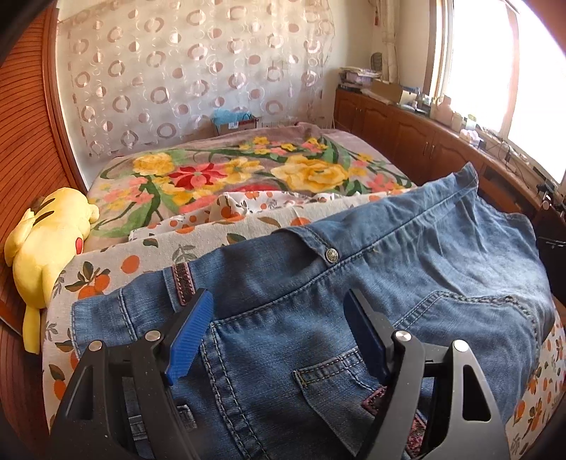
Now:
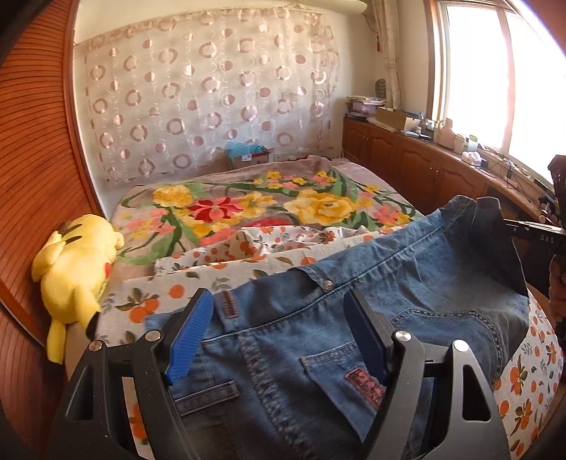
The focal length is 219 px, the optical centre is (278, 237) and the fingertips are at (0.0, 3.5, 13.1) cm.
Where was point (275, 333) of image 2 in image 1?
[252, 329]
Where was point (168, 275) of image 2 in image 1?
[123, 245]
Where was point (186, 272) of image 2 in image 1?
[144, 240]
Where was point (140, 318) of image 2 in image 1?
[88, 300]
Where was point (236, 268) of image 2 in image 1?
[206, 231]
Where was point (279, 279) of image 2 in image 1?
[260, 245]
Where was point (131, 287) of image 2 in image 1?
[82, 261]
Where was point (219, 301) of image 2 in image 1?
[172, 279]
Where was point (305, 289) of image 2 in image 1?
[298, 261]
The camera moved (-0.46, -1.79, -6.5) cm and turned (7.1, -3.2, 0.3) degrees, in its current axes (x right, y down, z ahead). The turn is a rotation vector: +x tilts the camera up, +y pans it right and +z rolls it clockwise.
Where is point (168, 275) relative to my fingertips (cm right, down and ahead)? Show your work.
Match in image 1: (123, 245)
Lens distortion: too large to triangulate
Depth by eye ≈ 25.0 cm
Right of the camera ≈ -13.9 cm
Down from the camera ≈ 4.8 cm
From the fingertips = (right, down, depth) - fingertips = (-13.9, 4.8, 25.0) - (0.0, 3.5, 13.1) = (-13.9, 1.3, 11.9) cm
If I closed now, would that point be between the fingertips? no
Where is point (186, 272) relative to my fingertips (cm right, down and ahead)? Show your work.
Match in image 1: (144, 240)
Lens distortion: too large to triangulate
Depth by eye ≈ 25.5 cm
Right of the camera ≈ -11.5 cm
Down from the camera ≈ 4.4 cm
From the fingertips = (right, down, depth) - fingertips = (-11.5, 4.4, 25.5) - (0.0, 3.5, 13.1) = (-11.5, 0.9, 12.4) cm
If I closed now, would that point be between the fingertips? no
